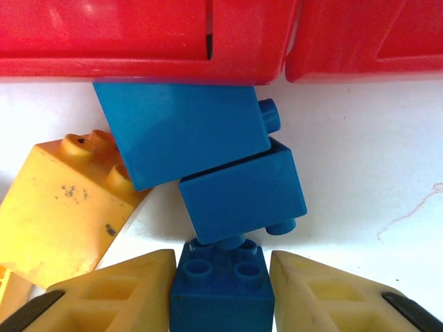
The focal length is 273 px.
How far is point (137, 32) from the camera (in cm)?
5.3
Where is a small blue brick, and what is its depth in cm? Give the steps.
Location: (221, 290)
Opposite edges: (172, 285), (271, 285)
Span in pixels = 271 - 172 = 99 px
Real span ~ 3.0 cm
Depth = focal length * real span / span in pixels = 273 * 3.0 / 99 = 8.3 cm
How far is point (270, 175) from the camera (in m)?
0.073
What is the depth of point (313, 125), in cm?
10.0
